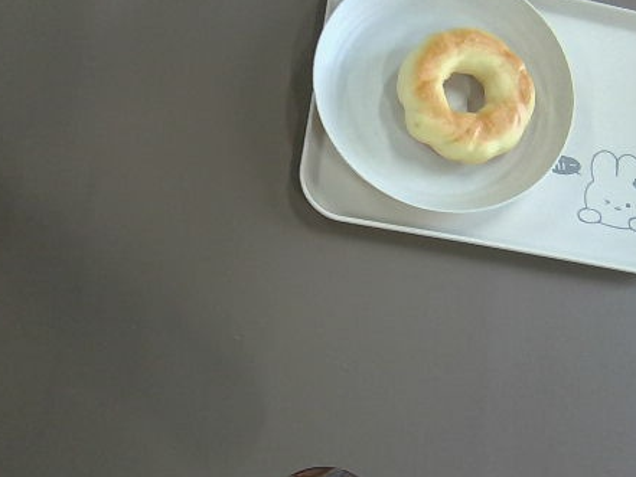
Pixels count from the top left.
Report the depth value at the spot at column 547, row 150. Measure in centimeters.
51.1 cm
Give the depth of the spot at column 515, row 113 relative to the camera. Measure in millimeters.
499 mm
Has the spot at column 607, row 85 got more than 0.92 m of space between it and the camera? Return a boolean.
false
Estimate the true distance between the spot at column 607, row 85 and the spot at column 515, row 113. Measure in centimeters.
10.9 cm
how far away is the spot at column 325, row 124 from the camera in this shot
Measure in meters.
0.476 m
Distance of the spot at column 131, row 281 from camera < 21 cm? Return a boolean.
false
